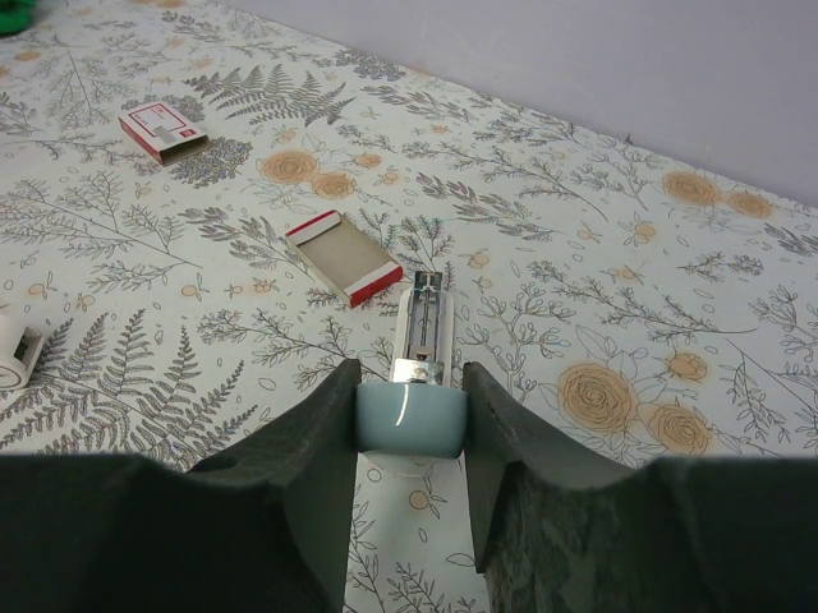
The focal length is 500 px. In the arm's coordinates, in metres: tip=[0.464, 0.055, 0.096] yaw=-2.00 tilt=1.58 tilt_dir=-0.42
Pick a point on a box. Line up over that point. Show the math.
Box: pixel (345, 258)
Where the gripper would land: (411, 374)
Gap right in the image: about -0.040 m
Gap up in the image: about 0.138 m
Image right, in the arm's axes = (cos(yaw), sin(yaw)) = (cos(-2.00), sin(-2.00)) = (-0.416, -0.909)
Image up, in the arm's axes = (-sin(yaw), cos(yaw)) = (0.909, -0.416)
Move = gap right * image right + gap up * image up = -0.040 * (-0.416, -0.909) + 0.138 * (0.909, -0.416) = (0.142, -0.021) m
New position = tip + move = (0.464, 0.055) + (0.142, -0.021) = (0.606, 0.034) m
Distance to move = sqrt(0.142^2 + (-0.021)^2) = 0.144 m
Lined up already (within 0.02 m)? 0.144 >= 0.02, so no
